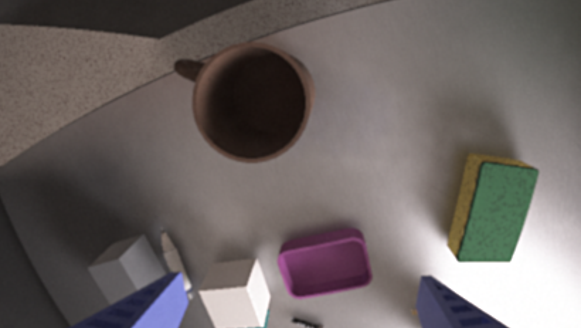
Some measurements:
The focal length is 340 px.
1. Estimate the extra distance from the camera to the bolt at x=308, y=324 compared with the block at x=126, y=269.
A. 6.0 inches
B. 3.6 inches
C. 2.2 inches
C
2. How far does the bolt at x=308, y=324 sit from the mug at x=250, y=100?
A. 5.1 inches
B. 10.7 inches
B
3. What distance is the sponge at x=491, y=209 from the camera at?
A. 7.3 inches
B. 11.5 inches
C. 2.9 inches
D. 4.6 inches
B
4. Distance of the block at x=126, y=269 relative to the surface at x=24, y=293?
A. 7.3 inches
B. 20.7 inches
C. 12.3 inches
C
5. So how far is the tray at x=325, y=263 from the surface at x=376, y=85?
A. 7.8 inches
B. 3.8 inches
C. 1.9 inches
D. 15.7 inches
A
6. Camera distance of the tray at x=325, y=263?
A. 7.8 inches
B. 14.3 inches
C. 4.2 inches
B
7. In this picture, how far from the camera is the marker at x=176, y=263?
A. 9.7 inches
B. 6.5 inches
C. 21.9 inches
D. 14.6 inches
D
